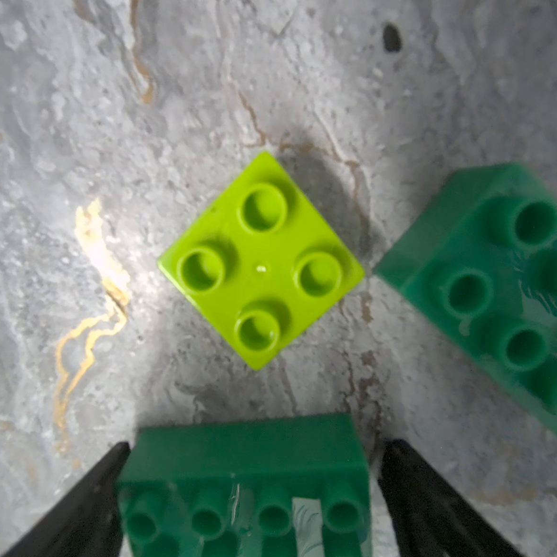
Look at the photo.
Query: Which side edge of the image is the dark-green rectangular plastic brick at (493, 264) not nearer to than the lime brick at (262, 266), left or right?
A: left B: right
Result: A
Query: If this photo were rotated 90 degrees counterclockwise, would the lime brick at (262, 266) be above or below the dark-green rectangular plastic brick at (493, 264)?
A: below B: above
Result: A
